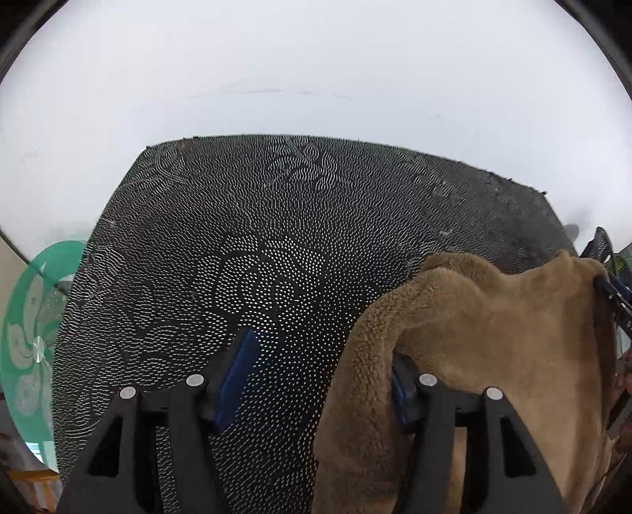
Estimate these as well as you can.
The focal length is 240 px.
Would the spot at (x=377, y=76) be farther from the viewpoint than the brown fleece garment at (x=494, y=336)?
Yep.

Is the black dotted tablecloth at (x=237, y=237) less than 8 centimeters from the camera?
Nope.

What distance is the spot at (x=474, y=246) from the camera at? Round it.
20 centimeters.

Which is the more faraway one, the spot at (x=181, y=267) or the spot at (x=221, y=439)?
The spot at (x=181, y=267).

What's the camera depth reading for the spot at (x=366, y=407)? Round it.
8 centimeters.

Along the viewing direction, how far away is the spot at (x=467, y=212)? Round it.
23 centimeters.

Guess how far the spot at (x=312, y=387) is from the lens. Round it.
13 centimeters.

